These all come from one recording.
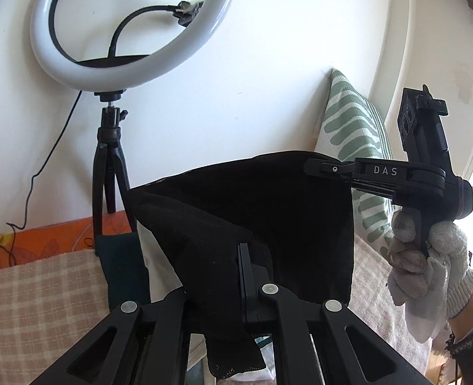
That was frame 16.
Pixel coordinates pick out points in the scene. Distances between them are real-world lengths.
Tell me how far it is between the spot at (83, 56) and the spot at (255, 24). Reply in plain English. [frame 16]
Close to 30.2 centimeters.

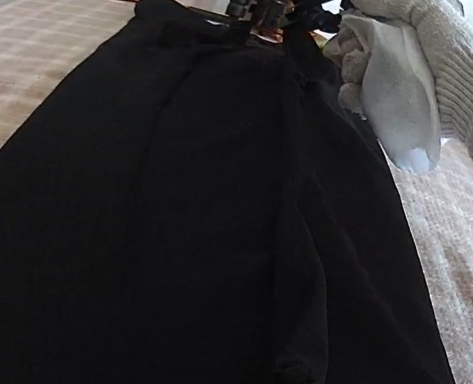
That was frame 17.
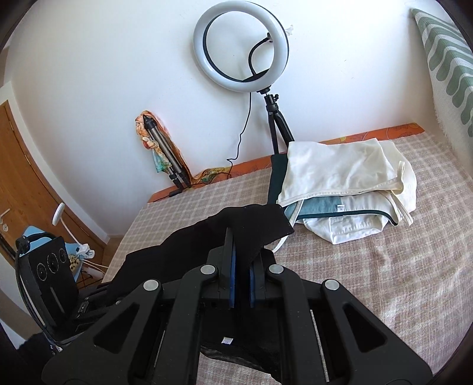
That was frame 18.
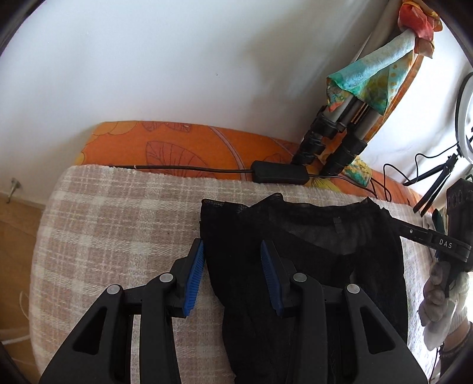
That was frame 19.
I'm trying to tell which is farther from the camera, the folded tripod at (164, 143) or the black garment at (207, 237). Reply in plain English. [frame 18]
Farther: the folded tripod

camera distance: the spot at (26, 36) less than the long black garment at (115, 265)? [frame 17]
No

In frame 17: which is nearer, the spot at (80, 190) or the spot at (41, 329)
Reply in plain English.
The spot at (41, 329) is closer.

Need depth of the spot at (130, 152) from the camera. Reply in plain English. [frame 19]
It's 16.5 centimeters away.

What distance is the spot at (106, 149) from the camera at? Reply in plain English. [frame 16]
20.7 centimeters.

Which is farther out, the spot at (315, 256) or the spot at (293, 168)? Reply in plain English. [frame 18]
The spot at (293, 168) is deeper.

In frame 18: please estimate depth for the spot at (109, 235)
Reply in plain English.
150.3 centimeters.

